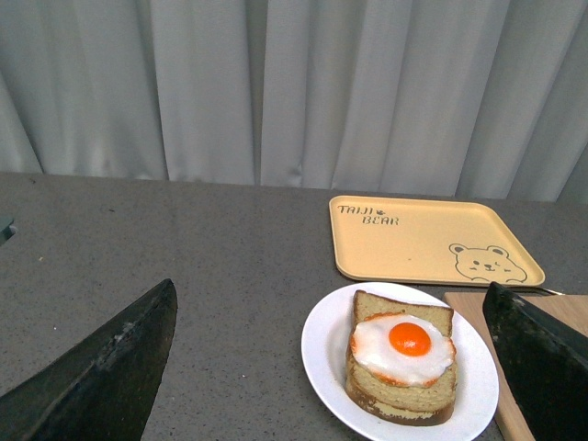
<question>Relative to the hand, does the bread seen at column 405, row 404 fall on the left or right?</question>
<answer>right</answer>
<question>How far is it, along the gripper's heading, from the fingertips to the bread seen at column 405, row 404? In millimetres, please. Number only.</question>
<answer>124</answer>
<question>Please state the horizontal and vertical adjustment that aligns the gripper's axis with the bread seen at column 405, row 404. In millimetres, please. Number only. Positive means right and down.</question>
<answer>(90, 236)</answer>
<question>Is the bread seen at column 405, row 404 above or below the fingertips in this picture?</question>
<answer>below</answer>
